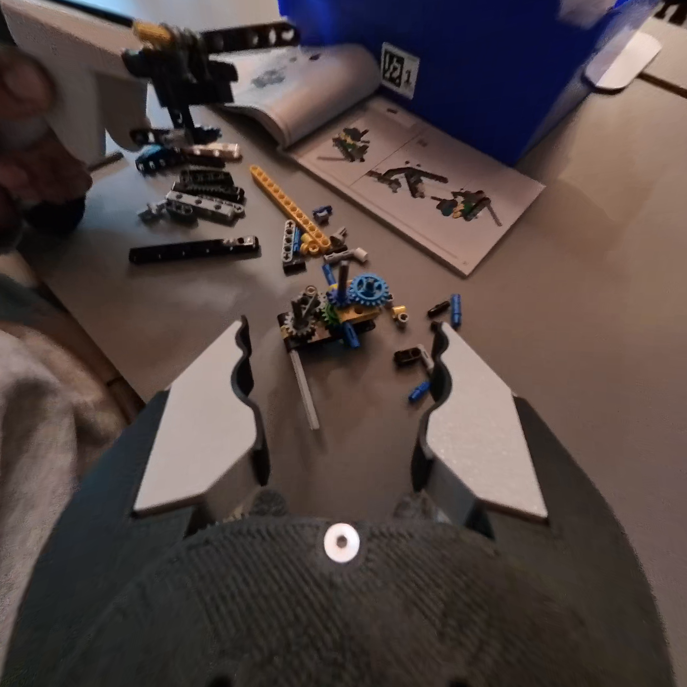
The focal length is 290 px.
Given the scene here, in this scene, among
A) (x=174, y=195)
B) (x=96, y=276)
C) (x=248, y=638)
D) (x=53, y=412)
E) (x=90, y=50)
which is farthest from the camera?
(x=174, y=195)

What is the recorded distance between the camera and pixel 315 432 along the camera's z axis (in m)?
0.162

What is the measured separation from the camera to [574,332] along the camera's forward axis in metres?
0.193

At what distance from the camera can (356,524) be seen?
0.173 feet

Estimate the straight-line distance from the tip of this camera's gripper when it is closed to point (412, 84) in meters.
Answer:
0.252

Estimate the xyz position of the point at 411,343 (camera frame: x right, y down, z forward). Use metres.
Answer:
(0.044, 0.000, 0.186)

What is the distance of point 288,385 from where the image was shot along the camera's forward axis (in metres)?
0.172

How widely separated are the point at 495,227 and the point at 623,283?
10.0 centimetres

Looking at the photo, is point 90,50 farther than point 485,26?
No

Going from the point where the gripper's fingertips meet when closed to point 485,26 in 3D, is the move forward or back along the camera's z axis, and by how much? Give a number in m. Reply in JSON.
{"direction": "forward", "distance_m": 0.045}

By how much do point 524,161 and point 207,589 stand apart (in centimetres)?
35.2

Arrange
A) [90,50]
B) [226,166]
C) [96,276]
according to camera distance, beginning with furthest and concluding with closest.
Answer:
[226,166]
[96,276]
[90,50]

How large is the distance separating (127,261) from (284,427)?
16.3 centimetres

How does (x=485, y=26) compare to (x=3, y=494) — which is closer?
(x=3, y=494)

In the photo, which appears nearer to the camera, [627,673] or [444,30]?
[627,673]

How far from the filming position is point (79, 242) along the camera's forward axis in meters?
0.207

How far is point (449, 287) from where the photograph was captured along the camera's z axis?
0.672 feet

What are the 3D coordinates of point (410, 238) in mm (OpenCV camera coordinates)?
(50, -80, 218)

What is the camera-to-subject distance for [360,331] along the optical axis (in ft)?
0.581

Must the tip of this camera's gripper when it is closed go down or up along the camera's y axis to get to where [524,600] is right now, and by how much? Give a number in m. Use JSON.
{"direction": "down", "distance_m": 0.053}

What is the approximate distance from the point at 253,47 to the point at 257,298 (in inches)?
4.80

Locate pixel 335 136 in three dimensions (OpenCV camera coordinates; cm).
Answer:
(-0.8, -18.7, 26.0)

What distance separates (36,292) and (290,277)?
18.4cm

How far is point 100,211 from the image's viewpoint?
22.0 centimetres

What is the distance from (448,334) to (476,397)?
37 millimetres

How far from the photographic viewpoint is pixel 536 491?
62mm

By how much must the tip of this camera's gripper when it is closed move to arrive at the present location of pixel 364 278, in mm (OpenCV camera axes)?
(11, -21, 6)
